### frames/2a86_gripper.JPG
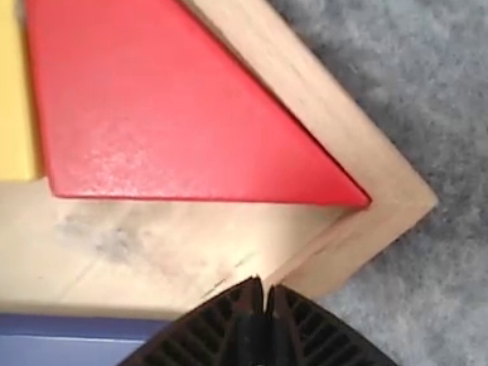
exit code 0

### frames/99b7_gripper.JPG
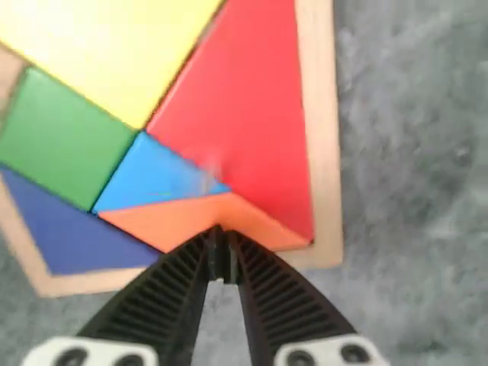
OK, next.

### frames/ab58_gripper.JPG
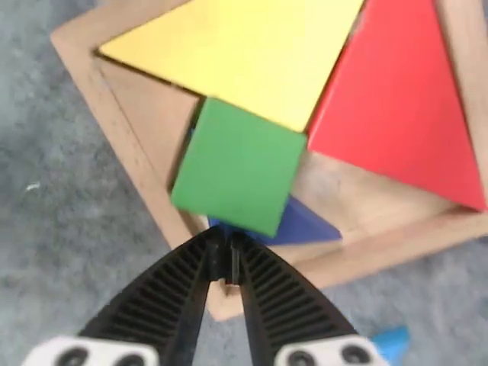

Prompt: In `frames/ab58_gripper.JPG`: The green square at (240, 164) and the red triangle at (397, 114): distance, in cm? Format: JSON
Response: {"answer_cm": 5.3}

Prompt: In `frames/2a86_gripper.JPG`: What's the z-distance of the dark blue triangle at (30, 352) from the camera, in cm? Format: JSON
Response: {"answer_cm": 14.4}

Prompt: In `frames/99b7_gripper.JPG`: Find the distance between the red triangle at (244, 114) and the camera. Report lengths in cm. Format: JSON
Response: {"answer_cm": 11.0}

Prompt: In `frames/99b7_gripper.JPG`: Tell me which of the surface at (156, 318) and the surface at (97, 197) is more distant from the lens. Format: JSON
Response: {"answer": "surface at (97, 197)"}

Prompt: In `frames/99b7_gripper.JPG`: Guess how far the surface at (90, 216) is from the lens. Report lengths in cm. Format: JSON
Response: {"answer_cm": 12.7}

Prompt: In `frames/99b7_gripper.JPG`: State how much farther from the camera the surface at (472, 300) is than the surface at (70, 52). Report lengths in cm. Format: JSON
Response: {"answer_cm": 5.1}

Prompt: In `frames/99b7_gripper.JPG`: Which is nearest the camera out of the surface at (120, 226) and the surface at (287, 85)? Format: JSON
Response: {"answer": "surface at (287, 85)"}

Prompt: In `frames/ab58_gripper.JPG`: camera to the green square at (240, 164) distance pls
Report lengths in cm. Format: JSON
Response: {"answer_cm": 11.6}

